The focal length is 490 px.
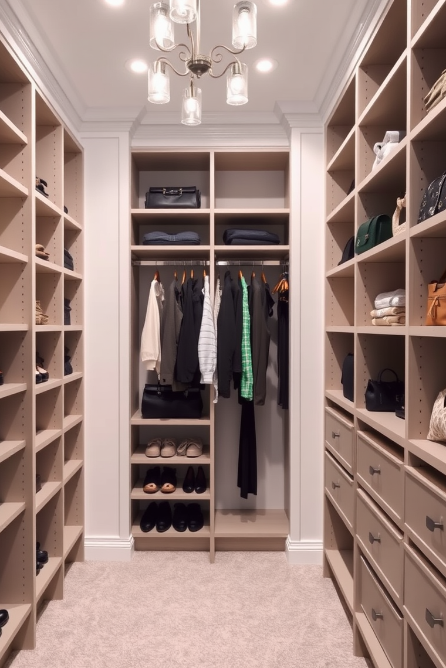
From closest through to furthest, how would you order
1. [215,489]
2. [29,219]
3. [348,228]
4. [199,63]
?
1. [199,63]
2. [29,219]
3. [348,228]
4. [215,489]

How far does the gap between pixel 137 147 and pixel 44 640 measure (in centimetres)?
263

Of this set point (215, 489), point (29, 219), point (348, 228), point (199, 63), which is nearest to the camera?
point (199, 63)

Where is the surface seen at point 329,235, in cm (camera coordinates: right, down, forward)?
(60, -56, 281)

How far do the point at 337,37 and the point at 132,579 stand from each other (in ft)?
9.40

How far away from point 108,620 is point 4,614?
0.52 m

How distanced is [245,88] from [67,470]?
6.85 ft

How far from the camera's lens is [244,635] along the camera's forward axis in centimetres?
217

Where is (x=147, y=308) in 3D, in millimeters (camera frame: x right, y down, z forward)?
(-472, -160, 3076)

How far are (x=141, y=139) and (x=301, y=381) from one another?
1.75m

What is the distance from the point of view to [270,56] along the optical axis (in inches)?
91.7

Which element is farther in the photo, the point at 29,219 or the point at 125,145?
the point at 125,145

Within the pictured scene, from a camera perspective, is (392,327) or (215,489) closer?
(392,327)

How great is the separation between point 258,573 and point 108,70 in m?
2.78

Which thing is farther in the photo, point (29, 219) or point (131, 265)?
point (131, 265)

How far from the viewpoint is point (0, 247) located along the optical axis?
1.80 metres

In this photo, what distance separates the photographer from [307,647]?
2.10 m

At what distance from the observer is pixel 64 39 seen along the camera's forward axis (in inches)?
85.4

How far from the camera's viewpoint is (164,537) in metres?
2.96

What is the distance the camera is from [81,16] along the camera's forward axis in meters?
2.01

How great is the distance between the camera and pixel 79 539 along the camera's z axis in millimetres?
2884

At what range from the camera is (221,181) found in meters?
3.39

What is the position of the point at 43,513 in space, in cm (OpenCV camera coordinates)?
(-93, 93, 254)
